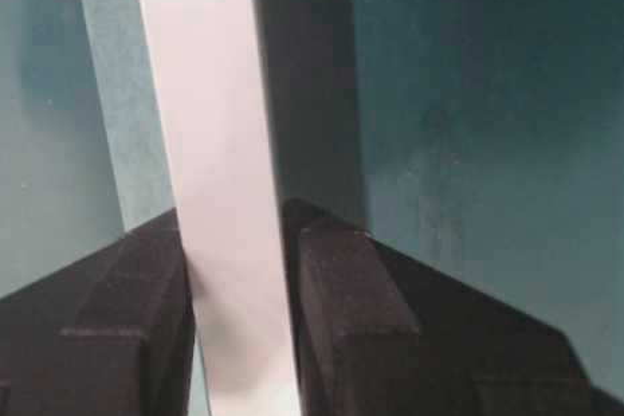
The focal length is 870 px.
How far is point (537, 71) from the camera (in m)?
0.142
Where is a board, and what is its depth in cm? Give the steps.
Pixel: (200, 54)
Edge pixels: (170, 174), (272, 157)
Span in pixels = √((272 - 170)² + (174 - 157)²) = 103 px
True span ≈ 1.4 cm
Distance = focal length · true span / span in pixels = 870 · 1.4 / 103 = 11.8 cm
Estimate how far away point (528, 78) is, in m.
0.143
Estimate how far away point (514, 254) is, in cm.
16.0
